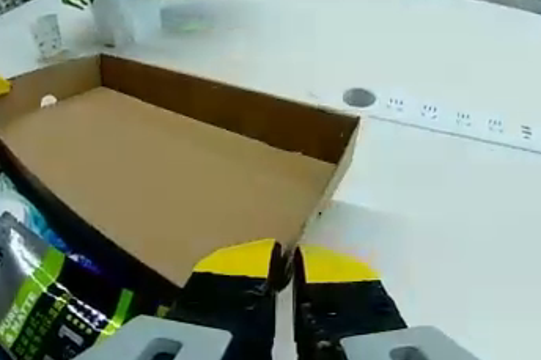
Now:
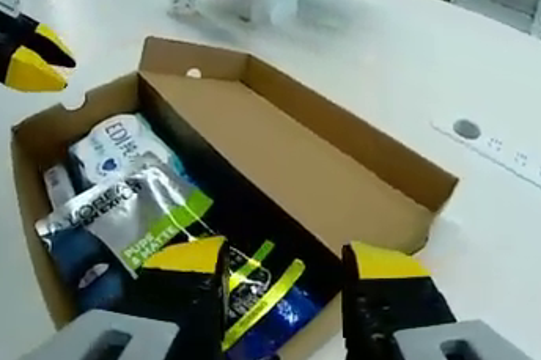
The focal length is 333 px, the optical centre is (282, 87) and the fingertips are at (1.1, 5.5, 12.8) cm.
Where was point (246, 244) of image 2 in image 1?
[98, 300]
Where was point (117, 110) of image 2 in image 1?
out of view
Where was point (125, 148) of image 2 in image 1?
out of view
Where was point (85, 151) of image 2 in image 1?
out of view
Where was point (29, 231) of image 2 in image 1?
out of view
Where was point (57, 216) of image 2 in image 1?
out of view
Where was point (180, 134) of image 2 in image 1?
[35, 186]
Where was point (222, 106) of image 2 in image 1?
[79, 121]
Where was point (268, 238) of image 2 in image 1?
[125, 287]
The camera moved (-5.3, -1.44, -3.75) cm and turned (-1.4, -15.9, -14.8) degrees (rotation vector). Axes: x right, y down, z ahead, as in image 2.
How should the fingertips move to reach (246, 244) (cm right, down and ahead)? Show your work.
Same point in image 1: (98, 300)
Lens distortion: too large to triangulate
Depth ≈ 18.7 cm
Right of the camera ≈ -2.2 cm
Down from the camera ≈ 9.6 cm
Offset = (right, down, depth) - fingertips = (-2.2, 9.6, 18.7) - (1.1, 5.5, 12.8) = (-3.3, 4.1, 5.9) cm
Would closing now pinch that exact spot? no
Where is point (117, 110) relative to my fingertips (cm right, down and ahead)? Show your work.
Same point in image 1: out of view, so can't triangulate
Depth ≈ 31.8 cm
Right of the camera ≈ -17.3 cm
Down from the camera ≈ 2.5 cm
Offset = (right, down, depth) - fingertips = (-17.3, 2.5, 31.8) - (1.1, 5.5, 12.8) = (-18.4, -3.0, 19.0) cm
Would closing now pinch that exact spot? no
